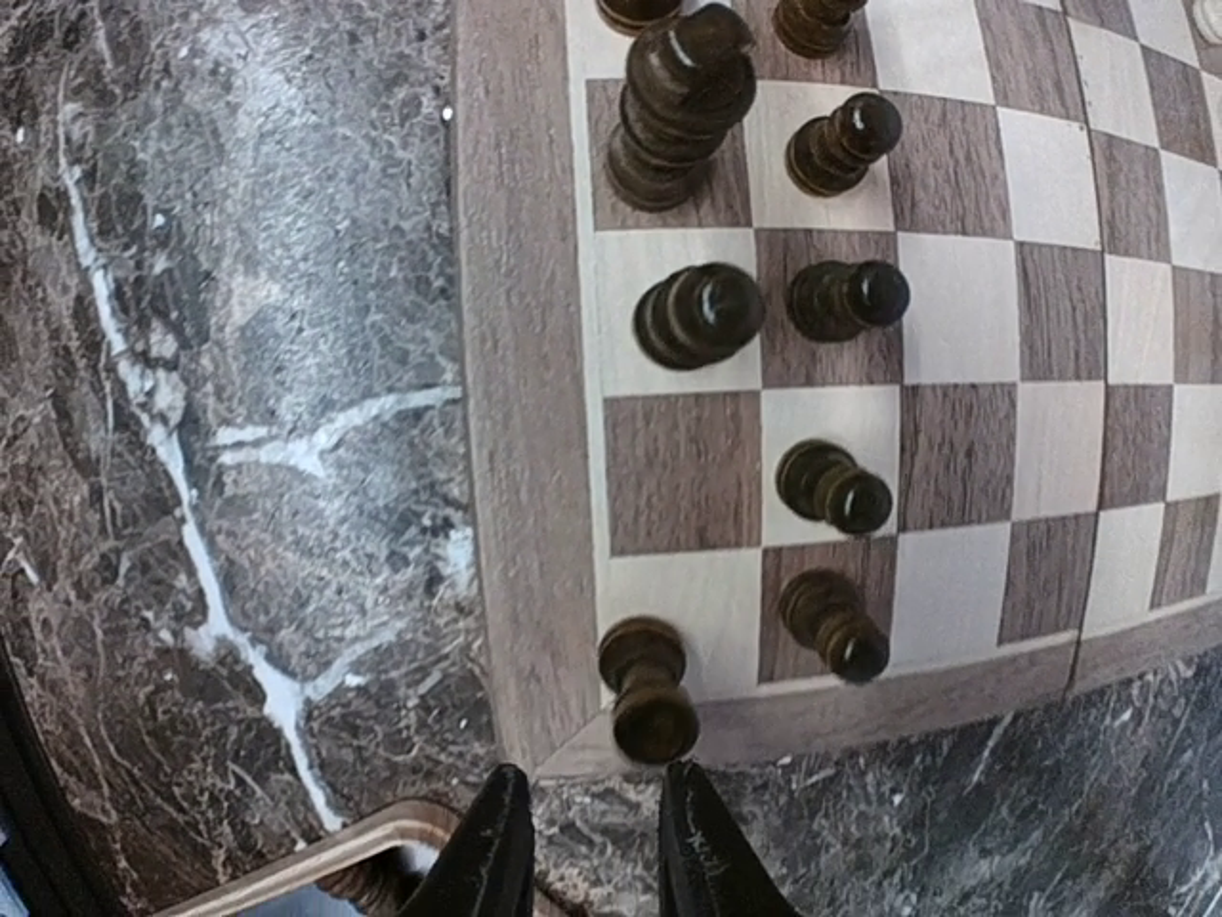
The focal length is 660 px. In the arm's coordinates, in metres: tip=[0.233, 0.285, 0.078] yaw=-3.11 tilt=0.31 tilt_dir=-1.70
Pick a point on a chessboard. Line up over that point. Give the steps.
Chessboard: at (1037, 409)
Where the gripper would land: (587, 689)
Error right in the image ~ 0.099 m
Error up in the image ~ 0.058 m
Image right, in the arm's axes = (cos(yaw), sin(yaw)) = (cos(-3.11), sin(-3.11)) = (-1.000, -0.032)
Image up, in the arm's axes = (-sin(yaw), cos(yaw)) = (0.032, -1.000)
Move = error right * image right + error up * image up = 0.099 * (-1.000, -0.032) + 0.058 * (0.032, -1.000) = (-0.097, -0.061) m
Target = tip + move = (0.233, 0.285) + (-0.097, -0.061) = (0.136, 0.224) m
Distance to move = sqrt((-0.097)**2 + (-0.061)**2) = 0.115 m
Lined up to begin with (within 0.02 m)? 0.115 >= 0.02, so no
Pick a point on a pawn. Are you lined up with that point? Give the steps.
Pawn: at (829, 153)
Where the gripper would land: (587, 689)
Error right in the image ~ 0.041 m
Error up in the image ~ 0.102 m
Image right, in the arm's axes = (cos(yaw), sin(yaw)) = (cos(-3.11), sin(-3.11)) = (-1.000, -0.032)
Image up, in the arm's axes = (-sin(yaw), cos(yaw)) = (0.032, -1.000)
Move = error right * image right + error up * image up = 0.041 * (-1.000, -0.032) + 0.102 * (0.032, -1.000) = (-0.038, -0.103) m
Target = tip + move = (0.233, 0.285) + (-0.038, -0.103) = (0.195, 0.182) m
Distance to move = sqrt((-0.038)**2 + (-0.103)**2) = 0.110 m
Lined up (within 0.02 m)? 0.110 >= 0.02, so no
